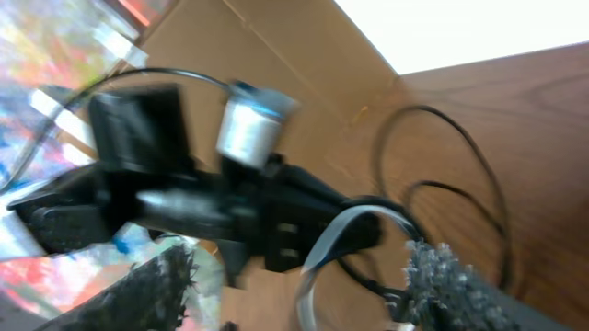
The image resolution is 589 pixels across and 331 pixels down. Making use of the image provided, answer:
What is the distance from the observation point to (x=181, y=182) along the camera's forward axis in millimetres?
233

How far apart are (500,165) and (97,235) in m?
0.449

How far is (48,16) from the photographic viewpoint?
768 mm

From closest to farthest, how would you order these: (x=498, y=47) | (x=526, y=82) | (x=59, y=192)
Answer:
(x=59, y=192)
(x=526, y=82)
(x=498, y=47)

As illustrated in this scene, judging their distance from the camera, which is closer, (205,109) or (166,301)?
(166,301)

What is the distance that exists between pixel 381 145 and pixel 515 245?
395mm

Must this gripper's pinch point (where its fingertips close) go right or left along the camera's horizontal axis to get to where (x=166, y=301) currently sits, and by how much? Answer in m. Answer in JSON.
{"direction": "left", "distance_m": 0.034}

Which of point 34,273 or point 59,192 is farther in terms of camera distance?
point 34,273

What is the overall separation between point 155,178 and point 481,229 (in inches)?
13.63

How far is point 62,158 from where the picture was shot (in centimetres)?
83.4

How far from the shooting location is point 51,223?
0.226m

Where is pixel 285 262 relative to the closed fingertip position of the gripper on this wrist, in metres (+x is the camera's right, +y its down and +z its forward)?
(-0.004, 0.035, 0.118)

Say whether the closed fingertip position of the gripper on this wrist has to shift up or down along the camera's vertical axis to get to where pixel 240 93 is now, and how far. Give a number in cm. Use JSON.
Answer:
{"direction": "up", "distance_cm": 7.8}

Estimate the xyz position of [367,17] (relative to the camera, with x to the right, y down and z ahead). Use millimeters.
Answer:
(205, -394, 802)

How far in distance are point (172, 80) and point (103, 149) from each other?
0.677 metres

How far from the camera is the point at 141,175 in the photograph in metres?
0.228

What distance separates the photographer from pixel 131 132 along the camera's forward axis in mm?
214

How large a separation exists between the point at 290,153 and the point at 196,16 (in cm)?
46.6

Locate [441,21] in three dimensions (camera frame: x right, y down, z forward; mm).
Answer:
(305, -290, 603)

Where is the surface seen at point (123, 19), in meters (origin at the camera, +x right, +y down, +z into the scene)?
(-0.451, -0.387, 0.794)

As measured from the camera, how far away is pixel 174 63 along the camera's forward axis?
0.828 meters

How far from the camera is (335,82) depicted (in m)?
0.902

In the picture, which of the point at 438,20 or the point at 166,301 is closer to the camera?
the point at 166,301

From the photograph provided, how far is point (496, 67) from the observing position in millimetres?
544

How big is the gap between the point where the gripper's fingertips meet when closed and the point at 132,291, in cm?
4.5

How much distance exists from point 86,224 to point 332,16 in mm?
839

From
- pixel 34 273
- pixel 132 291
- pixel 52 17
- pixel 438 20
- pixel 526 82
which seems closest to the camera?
pixel 132 291
